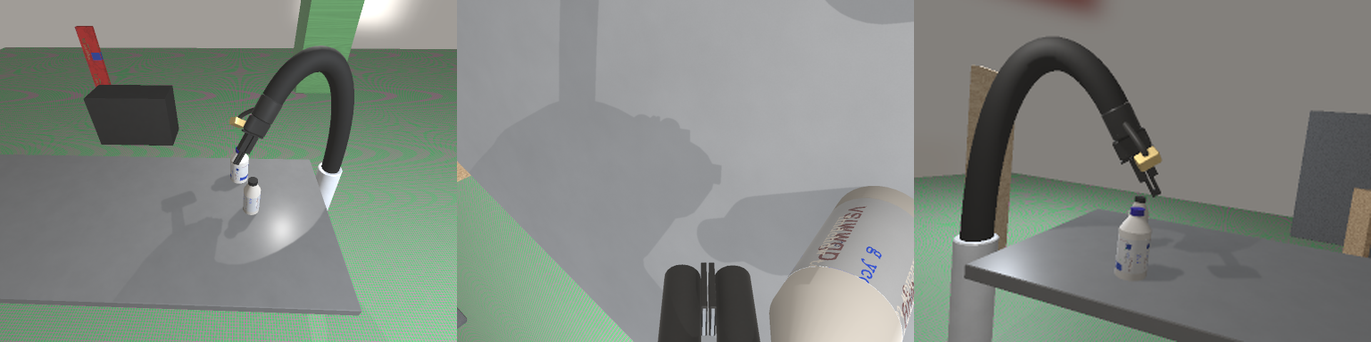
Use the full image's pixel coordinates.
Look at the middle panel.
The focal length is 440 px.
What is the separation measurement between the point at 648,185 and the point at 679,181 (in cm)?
3.4

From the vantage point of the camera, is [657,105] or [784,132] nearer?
[784,132]

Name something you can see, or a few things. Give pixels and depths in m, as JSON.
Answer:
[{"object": "bottle", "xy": [853, 274], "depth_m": 0.182}]

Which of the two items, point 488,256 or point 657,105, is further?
point 488,256

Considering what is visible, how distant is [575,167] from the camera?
40.3 cm

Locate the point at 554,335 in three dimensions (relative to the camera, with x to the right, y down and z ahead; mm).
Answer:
(-676, 850, 2262)

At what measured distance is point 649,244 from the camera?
0.387 meters

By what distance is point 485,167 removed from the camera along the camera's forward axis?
19.86 inches

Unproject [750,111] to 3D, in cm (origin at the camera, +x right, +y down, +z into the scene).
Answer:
(4.0, -3.7, 27.0)

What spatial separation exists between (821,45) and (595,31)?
6.51 inches

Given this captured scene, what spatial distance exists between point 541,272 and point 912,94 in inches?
80.54

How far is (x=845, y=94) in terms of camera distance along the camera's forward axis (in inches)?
9.14

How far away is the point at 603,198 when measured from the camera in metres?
0.397

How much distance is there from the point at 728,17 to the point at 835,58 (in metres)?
0.066

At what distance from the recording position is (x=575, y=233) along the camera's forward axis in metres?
0.452

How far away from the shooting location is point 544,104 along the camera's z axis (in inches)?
15.28

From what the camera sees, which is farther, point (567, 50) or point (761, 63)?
point (567, 50)

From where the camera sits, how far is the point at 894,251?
200 millimetres
